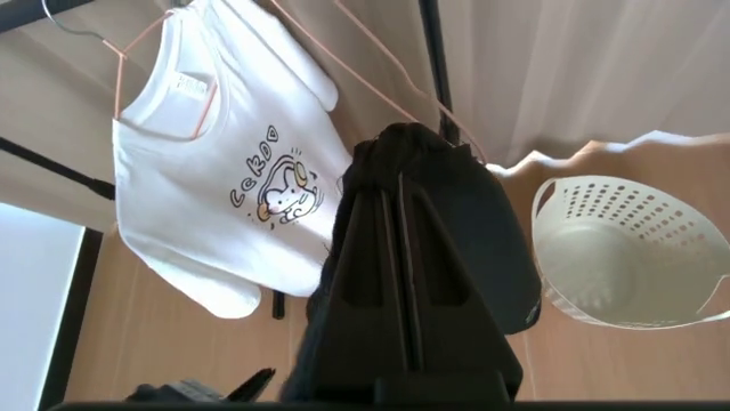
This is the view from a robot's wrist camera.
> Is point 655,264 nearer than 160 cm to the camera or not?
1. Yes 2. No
1.
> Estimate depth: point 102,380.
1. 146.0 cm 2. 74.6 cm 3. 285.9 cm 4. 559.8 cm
1.
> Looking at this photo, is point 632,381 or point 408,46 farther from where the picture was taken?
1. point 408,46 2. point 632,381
2.
